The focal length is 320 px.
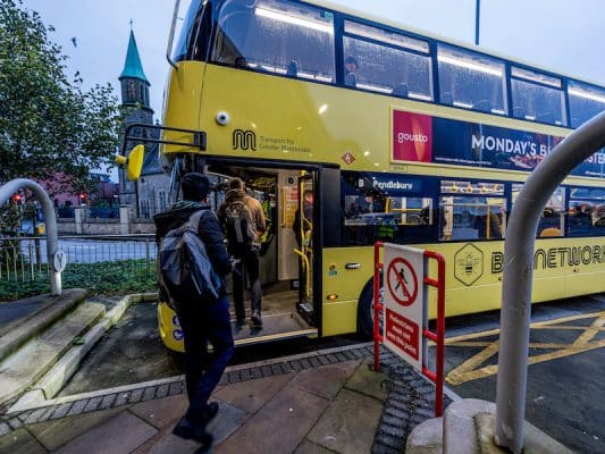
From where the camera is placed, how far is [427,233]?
4.77 metres

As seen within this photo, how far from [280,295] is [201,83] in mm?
3902

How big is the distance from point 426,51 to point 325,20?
1.64 metres

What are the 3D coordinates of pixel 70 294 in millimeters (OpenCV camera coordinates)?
(-3852, 1125, 5409)

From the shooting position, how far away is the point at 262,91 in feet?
12.8

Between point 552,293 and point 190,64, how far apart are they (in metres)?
6.94

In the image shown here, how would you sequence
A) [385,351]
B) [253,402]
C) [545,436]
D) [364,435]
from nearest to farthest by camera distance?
[545,436] < [364,435] < [253,402] < [385,351]

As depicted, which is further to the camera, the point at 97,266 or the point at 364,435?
the point at 97,266

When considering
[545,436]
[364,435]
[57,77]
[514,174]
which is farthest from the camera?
[57,77]

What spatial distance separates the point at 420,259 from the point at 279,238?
4.23 metres

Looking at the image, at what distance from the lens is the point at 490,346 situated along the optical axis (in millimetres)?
4424

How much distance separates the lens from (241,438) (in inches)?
103

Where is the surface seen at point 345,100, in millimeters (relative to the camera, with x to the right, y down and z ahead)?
(591, -1722, 4278)

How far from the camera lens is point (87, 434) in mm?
2716

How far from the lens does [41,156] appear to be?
7.78 meters

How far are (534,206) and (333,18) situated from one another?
373 centimetres

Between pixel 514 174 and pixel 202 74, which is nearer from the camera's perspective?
pixel 202 74

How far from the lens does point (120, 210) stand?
26.8 m

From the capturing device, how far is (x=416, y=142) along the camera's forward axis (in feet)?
15.3

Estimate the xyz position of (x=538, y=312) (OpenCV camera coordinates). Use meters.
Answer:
(4.55, 1.65, 5.92)

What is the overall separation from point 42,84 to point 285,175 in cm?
590

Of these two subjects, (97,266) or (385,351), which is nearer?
(385,351)

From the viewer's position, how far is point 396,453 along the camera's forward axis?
7.98 ft
